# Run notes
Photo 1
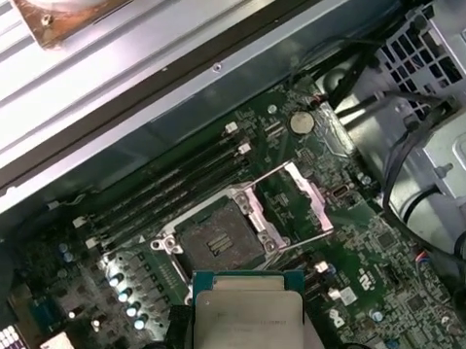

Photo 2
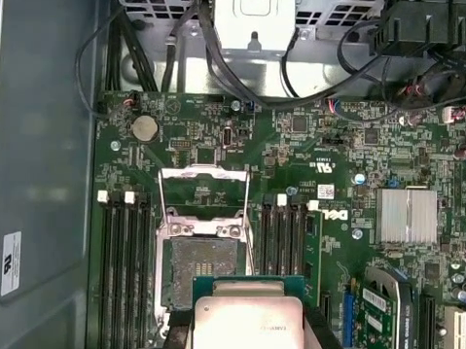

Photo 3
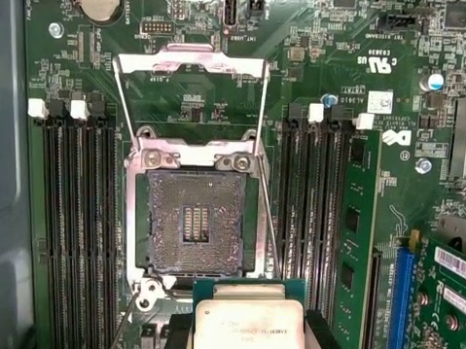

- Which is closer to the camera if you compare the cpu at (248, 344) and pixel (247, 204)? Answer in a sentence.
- Of the two, the cpu at (248, 344) and pixel (247, 204), the one nearest the camera is the cpu at (248, 344).
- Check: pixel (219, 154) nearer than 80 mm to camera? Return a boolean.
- false
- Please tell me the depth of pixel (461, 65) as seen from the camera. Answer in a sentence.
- Pixel (461, 65) lies at roughly 201 mm from the camera.
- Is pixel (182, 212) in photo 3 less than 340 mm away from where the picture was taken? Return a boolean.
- true
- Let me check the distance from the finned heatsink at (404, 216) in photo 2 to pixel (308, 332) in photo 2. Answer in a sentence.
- The distance separating the finned heatsink at (404, 216) in photo 2 and pixel (308, 332) in photo 2 is roughly 194 mm.
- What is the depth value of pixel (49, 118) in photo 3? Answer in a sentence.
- Measured from the camera, pixel (49, 118) in photo 3 is 188 mm away.
